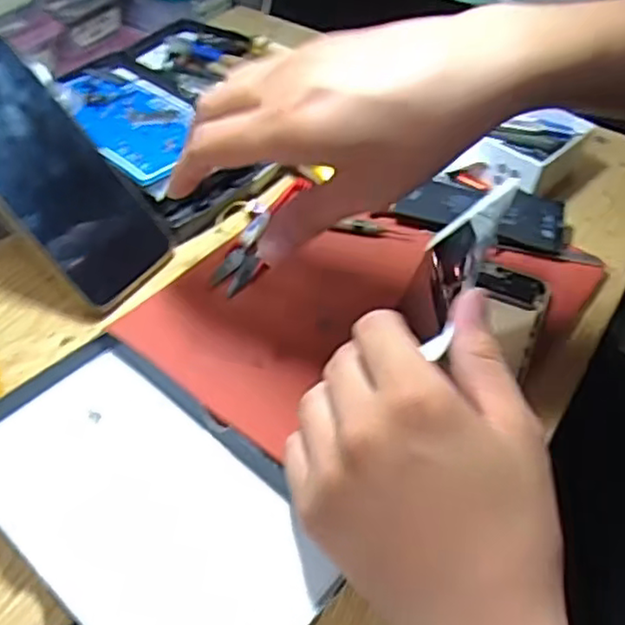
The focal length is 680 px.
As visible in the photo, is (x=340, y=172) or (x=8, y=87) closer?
(x=340, y=172)

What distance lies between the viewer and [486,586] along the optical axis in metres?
0.236

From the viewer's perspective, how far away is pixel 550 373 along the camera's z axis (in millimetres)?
388

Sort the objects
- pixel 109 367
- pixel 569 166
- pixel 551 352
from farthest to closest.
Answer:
1. pixel 569 166
2. pixel 551 352
3. pixel 109 367

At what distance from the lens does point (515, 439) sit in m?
0.259

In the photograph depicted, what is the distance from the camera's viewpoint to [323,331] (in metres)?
0.383

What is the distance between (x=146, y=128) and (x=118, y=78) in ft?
0.284

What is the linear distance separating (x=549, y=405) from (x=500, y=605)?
0.515 ft

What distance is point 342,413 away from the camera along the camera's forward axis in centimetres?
27.0

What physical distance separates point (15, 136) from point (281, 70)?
0.568 ft

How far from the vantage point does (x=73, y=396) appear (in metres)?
0.341

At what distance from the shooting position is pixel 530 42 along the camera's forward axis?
276mm

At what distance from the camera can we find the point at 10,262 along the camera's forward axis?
0.404m

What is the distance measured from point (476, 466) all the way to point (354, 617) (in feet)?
0.295

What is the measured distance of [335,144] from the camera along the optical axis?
28.7 centimetres

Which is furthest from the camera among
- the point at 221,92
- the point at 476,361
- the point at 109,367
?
the point at 109,367

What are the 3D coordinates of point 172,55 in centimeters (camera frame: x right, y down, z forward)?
(-12.8, -23.3, 59.7)

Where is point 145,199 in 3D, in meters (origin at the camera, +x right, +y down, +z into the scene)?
(-0.107, -0.072, 0.422)

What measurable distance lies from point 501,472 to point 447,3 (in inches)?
24.21

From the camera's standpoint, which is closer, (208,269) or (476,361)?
(476,361)

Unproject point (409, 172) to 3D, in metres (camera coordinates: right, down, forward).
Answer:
(0.042, -0.060, 0.294)

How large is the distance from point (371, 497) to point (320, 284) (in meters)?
0.185

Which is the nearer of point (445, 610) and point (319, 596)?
point (445, 610)
